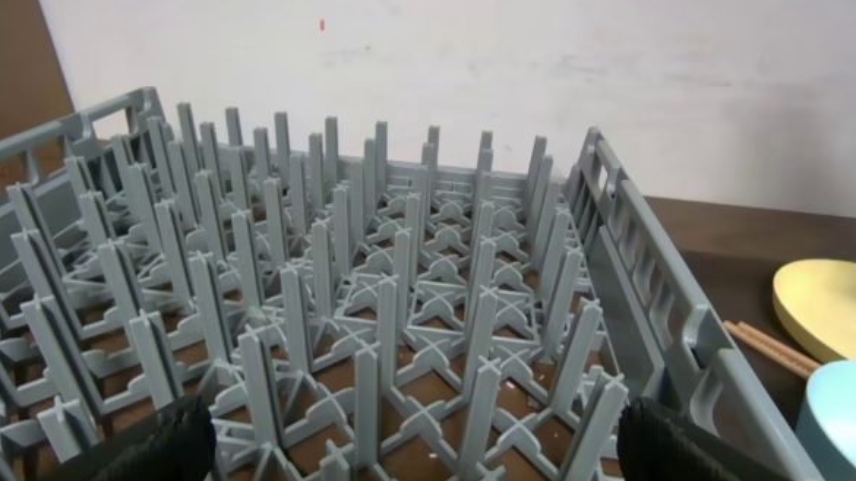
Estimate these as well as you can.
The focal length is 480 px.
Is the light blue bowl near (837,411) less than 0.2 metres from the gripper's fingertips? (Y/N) N
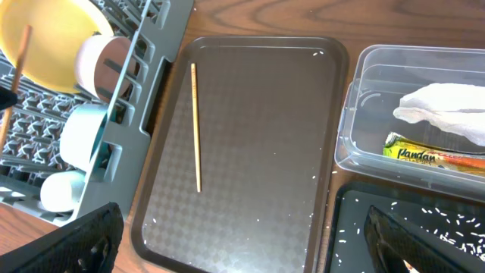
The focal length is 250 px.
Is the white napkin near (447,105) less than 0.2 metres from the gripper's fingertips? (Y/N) N
